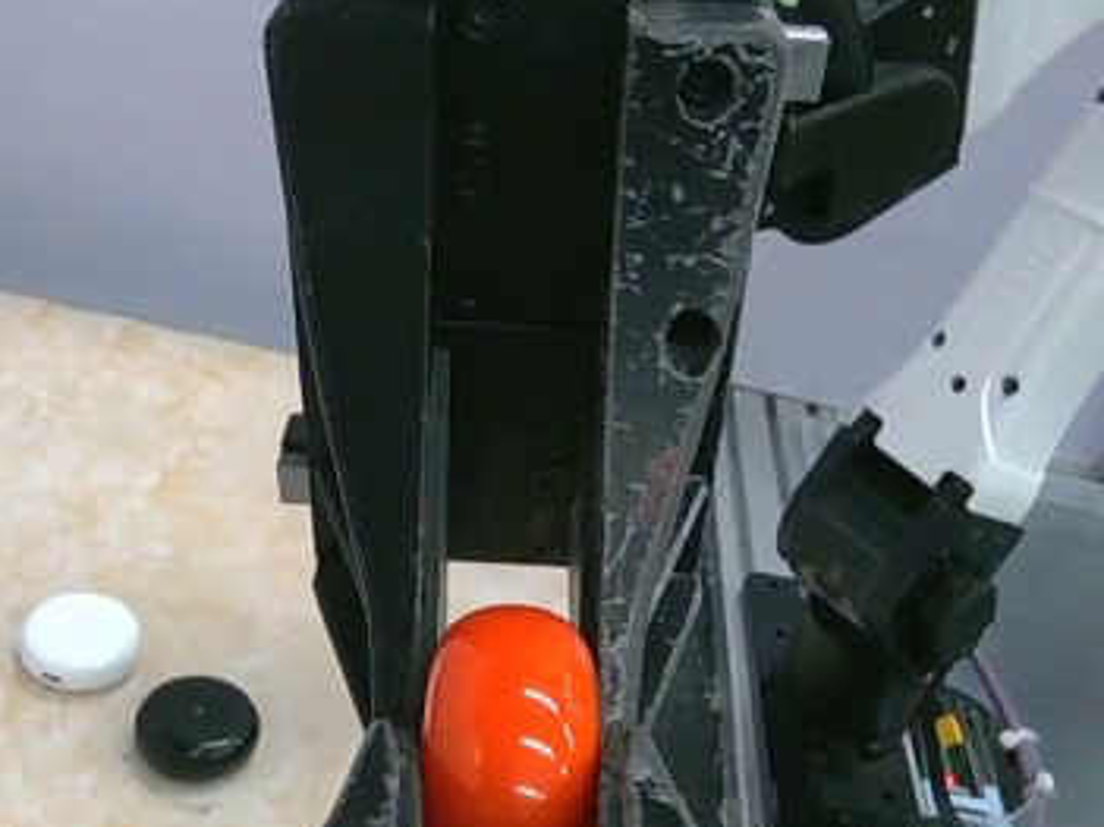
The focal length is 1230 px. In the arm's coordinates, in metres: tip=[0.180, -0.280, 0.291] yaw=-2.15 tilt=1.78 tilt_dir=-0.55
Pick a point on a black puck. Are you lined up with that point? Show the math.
Black puck: pixel (196, 724)
Going straight down, the gripper lands at: (524, 757)
Error right in the picture ≈ -0.095 m
Error up in the picture ≈ 0.246 m
Picture right, in the arm's axes = (cos(yaw), sin(yaw)) = (cos(-2.15), sin(-2.15)) = (-0.547, -0.837)
Picture up, in the arm's axes = (-sin(yaw), cos(yaw)) = (0.837, -0.547)
Move = error right × picture right + error up × picture up = -0.095 × (-0.547, -0.837) + 0.246 × (0.837, -0.547) = (0.258, -0.055) m
New position = tip + move = (0.180, -0.280) + (0.258, -0.055) = (0.438, -0.335) m
Length of the move = √(0.258² + (-0.055)²) = 0.264 m
Lined up (within 0.02 m)? 0.264 ≥ 0.02, so no
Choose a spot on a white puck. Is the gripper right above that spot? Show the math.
White puck: pixel (77, 643)
Going straight down, the gripper lands at: (524, 757)
Error right in the picture ≈ -0.151 m
Error up in the picture ≈ 0.281 m
Picture right, in the arm's axes = (cos(yaw), sin(yaw)) = (cos(-2.15), sin(-2.15)) = (-0.547, -0.837)
Picture up, in the arm's axes = (-sin(yaw), cos(yaw)) = (0.837, -0.547)
Move = error right × picture right + error up × picture up = -0.151 × (-0.547, -0.837) + 0.281 × (0.837, -0.547) = (0.318, -0.027) m
New position = tip + move = (0.180, -0.280) + (0.318, -0.027) = (0.498, -0.307) m
Length of the move = √(0.318² + (-0.027)²) = 0.319 m
Lined up (within 0.02 m)? 0.319 ≥ 0.02, so no
